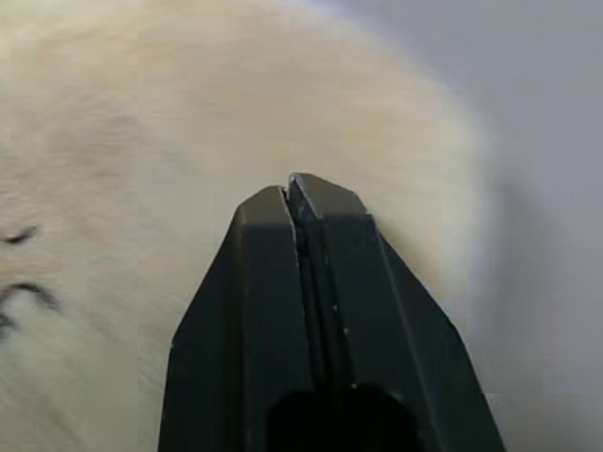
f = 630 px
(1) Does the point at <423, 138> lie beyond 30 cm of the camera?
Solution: No
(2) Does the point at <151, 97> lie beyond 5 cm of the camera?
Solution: Yes
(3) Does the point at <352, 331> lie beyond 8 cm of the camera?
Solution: No
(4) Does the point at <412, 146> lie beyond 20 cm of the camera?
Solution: No
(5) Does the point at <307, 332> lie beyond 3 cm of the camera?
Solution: Yes
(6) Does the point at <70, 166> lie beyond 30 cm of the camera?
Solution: No
